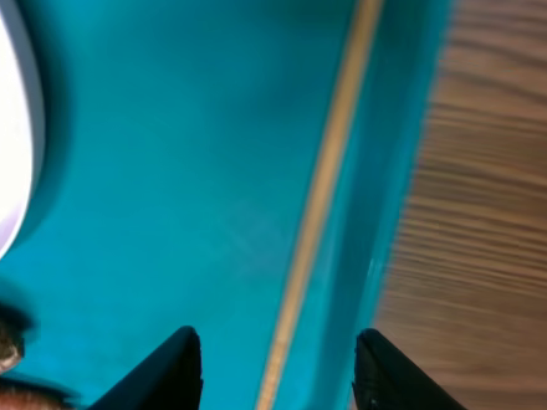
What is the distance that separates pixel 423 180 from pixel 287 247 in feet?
0.187

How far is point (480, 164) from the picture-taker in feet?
0.456

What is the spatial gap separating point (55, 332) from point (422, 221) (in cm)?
17.9

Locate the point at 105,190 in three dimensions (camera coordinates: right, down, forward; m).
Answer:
(-0.066, -0.006, 0.158)

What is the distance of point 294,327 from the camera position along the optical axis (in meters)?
0.180

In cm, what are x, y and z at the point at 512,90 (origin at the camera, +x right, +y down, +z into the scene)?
(7.6, -3.7, 12.7)

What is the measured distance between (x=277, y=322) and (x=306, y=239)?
0.046 metres

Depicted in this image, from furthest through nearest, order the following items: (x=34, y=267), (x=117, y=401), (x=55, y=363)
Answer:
(x=55, y=363) → (x=34, y=267) → (x=117, y=401)

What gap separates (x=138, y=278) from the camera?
17.7cm

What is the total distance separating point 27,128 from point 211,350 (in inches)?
4.87

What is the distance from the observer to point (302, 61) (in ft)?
0.421

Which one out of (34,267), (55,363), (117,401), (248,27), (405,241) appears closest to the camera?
(117,401)

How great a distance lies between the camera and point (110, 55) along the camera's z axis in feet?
0.439

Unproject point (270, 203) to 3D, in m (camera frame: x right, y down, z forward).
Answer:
(-0.001, -0.001, 0.153)

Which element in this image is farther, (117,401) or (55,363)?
(55,363)

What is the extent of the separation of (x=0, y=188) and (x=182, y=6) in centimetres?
9.9

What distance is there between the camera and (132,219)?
16.3 centimetres

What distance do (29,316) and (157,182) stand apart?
10.5 centimetres

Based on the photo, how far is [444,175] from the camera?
142 millimetres

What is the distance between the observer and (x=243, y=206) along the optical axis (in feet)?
0.508

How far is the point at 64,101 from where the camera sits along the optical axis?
0.469ft

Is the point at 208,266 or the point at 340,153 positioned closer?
the point at 340,153

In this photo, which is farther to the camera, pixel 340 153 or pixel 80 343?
pixel 80 343
